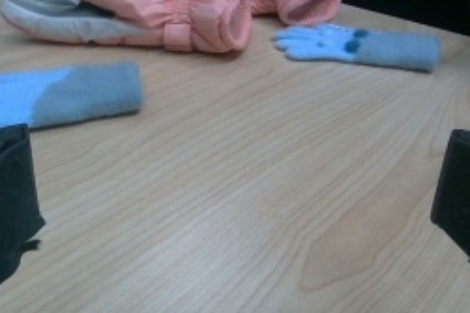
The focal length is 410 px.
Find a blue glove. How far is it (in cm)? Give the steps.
Location: (324, 42)
Edges: (275, 38), (439, 53)
Size in pixels = sqrt((439 - 275)^2 + (53 - 38)^2) = 165 px
Physical size: about 13.2 cm
Distance = focal length * physical size / size in pixels = 410 * 13.2 / 165 = 32.8 cm
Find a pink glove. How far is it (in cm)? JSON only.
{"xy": [96, 10], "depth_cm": 33.9}
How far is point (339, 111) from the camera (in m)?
0.267
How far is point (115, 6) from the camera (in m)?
0.324
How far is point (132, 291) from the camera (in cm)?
14.9
